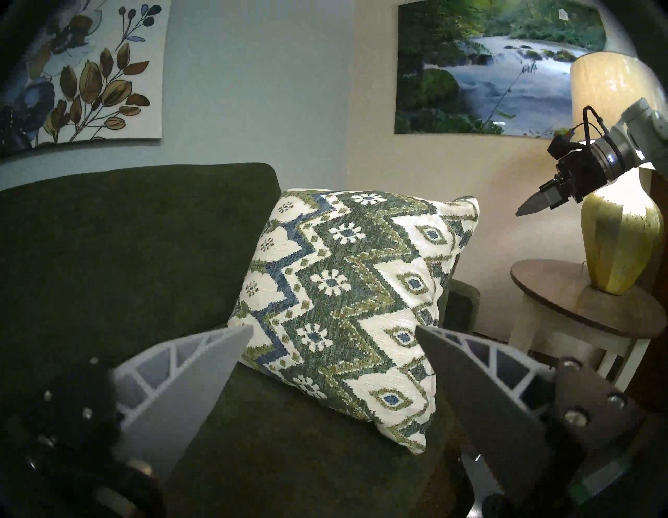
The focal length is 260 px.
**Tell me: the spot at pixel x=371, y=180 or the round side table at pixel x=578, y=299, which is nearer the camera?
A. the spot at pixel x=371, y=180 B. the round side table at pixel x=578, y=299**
B

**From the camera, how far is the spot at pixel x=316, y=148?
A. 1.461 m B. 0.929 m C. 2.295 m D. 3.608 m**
A

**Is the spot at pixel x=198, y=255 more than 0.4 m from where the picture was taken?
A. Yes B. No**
A

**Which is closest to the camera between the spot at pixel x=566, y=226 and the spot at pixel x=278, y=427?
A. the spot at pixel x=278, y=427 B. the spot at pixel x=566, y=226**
A

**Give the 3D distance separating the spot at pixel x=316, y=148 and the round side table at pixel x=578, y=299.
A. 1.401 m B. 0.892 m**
A

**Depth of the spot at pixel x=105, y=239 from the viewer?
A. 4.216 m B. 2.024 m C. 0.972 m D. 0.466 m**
D

